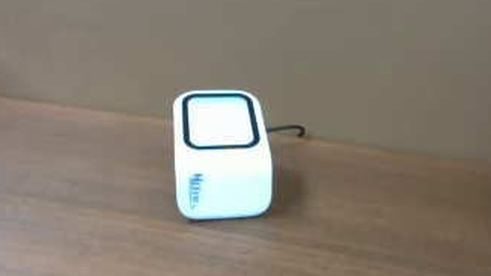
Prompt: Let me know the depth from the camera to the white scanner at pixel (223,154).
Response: Around 17.6 inches.

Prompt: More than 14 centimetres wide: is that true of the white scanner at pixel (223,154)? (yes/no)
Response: No.

